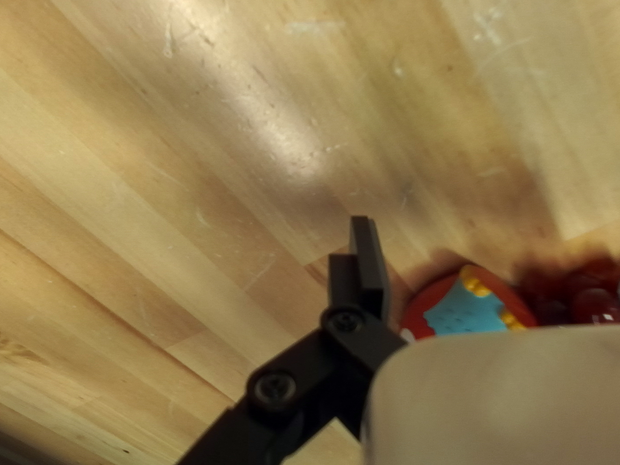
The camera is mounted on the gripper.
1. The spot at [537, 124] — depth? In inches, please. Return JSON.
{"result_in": 6.6}
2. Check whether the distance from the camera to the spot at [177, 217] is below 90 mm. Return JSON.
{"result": false}
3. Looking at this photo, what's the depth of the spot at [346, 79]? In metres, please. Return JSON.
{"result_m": 0.163}
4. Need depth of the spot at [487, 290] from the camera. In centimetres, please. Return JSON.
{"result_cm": 18.5}
